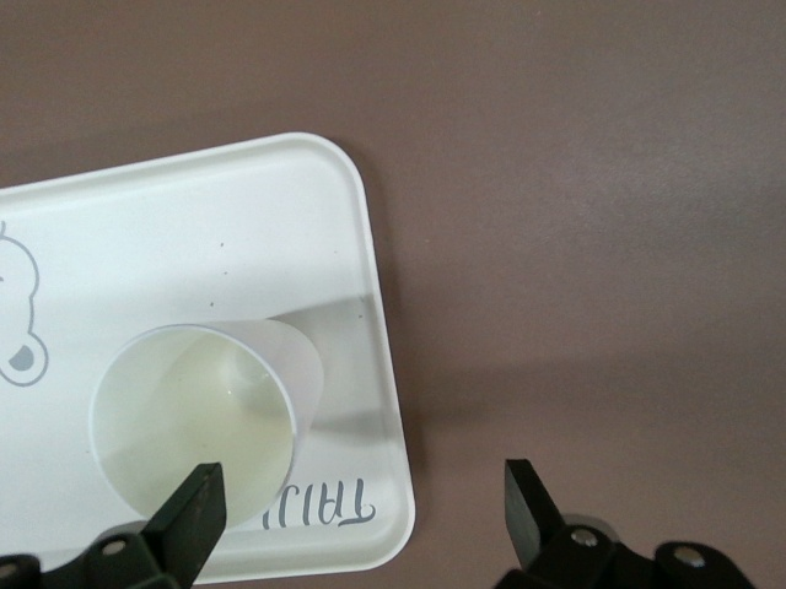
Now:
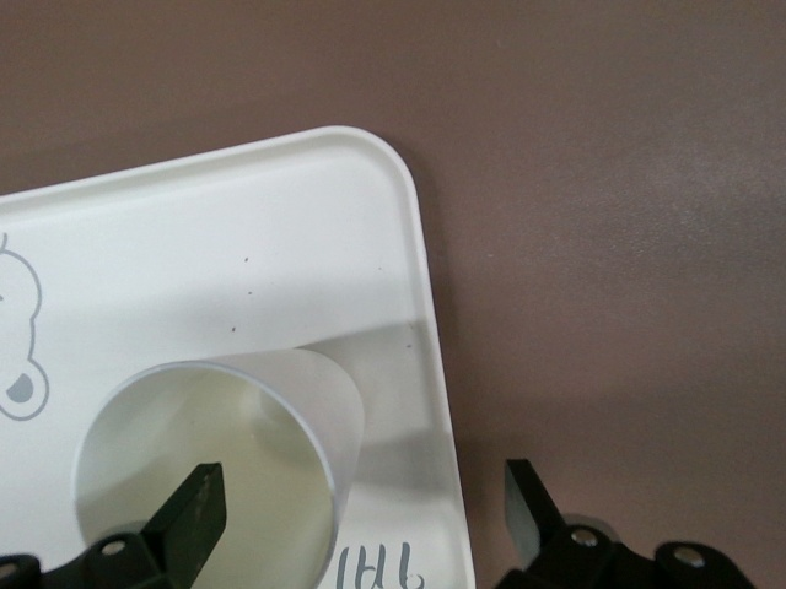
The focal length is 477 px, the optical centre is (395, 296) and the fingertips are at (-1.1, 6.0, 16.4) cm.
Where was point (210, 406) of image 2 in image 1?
[194, 367]
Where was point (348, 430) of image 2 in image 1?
[309, 386]
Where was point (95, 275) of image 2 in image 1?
[87, 258]
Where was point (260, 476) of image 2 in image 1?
[237, 425]
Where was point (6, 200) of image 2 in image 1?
[5, 193]
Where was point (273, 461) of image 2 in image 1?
[247, 413]
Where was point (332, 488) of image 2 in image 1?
[295, 434]
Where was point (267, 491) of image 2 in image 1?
[242, 436]
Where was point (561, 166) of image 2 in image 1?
[485, 166]
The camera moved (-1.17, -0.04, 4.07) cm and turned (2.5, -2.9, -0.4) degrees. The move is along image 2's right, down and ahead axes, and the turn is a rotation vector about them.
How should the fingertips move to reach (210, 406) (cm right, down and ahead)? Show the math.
In image 1: (194, 367)
Lens distortion: small
Corrected for the turn = (194, 367) rotated by (-2.5, 2.9, 0.4) degrees = (220, 385)
Disparity in y = 385 − 406 = -21 px
Pixels from centre = 385 − 296 = 89 px
Depth = (focal length × move down − pixels from centre × move ahead) ÷ disparity = (477 × (-0.04) − 89 × 4.07) ÷ (-21) = (-19.08 − 362.23) ÷ (-21) = -381.31 ÷ (-21) = 18.2 cm
Right of the camera = (x − centre x) × depth ÷ focal length = (210 − 395) × 18.2 ÷ 477 = -7.1 cm
Down from the camera = (y − centre y) × depth ÷ focal length = (406 − 296) × 18.2 ÷ 477 = 4.2 cm
Offset = (right, down, depth) − fingertips = (-7.1, 4.2, 18.2) − (-1.1, 6.0, 16.4) = (-6.0, -1.8, 1.8) cm
Between the fingers? no
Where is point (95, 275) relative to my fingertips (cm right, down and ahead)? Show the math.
In image 1: (87, 258)
Lens distortion: small
Corrected for the turn = (87, 258) rotated by (-2.5, 2.9, 0.4) degrees = (121, 278)
Disparity in x = 121 − 95 = 26 px
Pixels from centre = 121 − 395 = -274 px
Depth = (focal length × move right − pixels from centre × move ahead) ÷ disparity = (477 × (-1.17) − (-274) × 4.07) ÷ 26 = (-558.09 − (-1115.18)) ÷ 26 = 557.09 ÷ 26 = 21.4 cm
Right of the camera ≈ -13.7 cm
Down from the camera ≈ -1.0 cm
Offset = (right, down, depth) − fingertips = (-13.7, -1.0, 21.4) − (-1.1, 6.0, 16.4) = (-12.6, -7.0, 5.0) cm
Between the fingers? no
